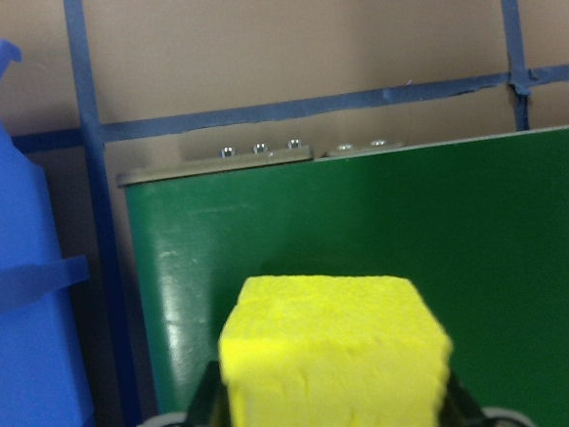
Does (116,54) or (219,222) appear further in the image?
(116,54)

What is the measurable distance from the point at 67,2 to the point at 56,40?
0.082ft

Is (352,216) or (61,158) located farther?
(61,158)

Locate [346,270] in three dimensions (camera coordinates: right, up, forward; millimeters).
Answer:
(29, -26, 209)

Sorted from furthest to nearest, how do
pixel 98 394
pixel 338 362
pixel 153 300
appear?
pixel 98 394 > pixel 153 300 > pixel 338 362

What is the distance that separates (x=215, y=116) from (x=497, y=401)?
0.721 ft

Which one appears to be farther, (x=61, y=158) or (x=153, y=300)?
(x=61, y=158)

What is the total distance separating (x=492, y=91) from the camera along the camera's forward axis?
286 millimetres

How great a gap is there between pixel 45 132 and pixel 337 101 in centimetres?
18.3

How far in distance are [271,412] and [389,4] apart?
0.841 feet

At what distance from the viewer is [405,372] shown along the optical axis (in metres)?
0.126

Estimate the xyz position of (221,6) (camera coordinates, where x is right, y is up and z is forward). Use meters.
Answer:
(-0.039, 0.130, 0.285)

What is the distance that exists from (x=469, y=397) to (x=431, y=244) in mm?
98

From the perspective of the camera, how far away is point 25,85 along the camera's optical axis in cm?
28.3

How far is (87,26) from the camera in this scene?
0.935 feet

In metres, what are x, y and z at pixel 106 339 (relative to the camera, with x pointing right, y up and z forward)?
(-0.110, -0.078, 0.280)

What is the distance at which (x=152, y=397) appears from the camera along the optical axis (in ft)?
0.913

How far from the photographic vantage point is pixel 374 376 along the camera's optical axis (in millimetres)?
126

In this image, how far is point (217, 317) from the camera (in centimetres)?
20.6

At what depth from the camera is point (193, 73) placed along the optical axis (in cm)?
28.5

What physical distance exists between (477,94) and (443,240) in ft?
0.414

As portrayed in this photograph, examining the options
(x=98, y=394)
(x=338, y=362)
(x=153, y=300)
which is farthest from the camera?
(x=98, y=394)

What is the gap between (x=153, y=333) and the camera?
0.207 meters
